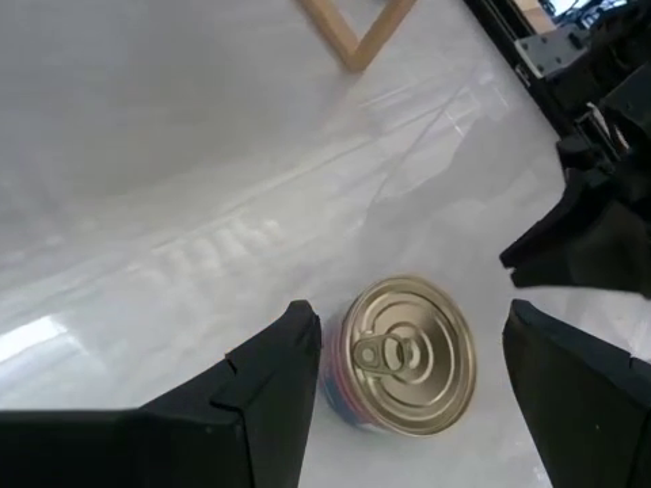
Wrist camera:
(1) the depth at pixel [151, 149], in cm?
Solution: 25.9 cm
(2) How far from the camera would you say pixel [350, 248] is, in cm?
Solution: 29.3 cm
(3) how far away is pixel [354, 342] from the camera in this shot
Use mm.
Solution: 222 mm
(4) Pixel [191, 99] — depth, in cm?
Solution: 28.3 cm
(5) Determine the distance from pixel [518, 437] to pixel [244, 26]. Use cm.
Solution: 35.4 cm
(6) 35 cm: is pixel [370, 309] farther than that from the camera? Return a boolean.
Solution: False
